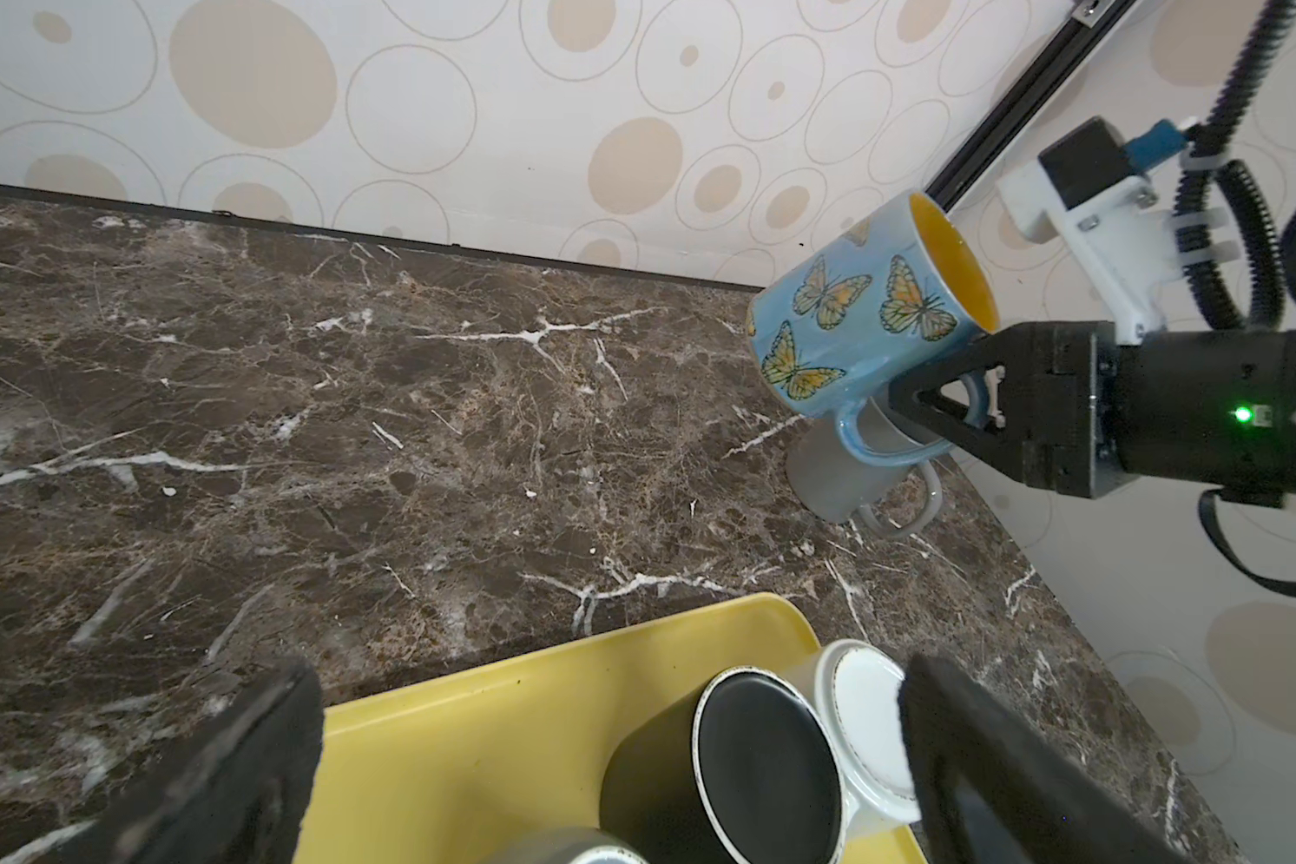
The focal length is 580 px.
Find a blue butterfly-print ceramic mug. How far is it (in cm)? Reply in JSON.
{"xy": [889, 300], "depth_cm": 29.6}
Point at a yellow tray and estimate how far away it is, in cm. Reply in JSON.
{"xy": [460, 762], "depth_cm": 29.0}
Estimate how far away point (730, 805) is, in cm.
23.8
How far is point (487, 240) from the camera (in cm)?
60.2
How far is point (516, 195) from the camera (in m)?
0.579
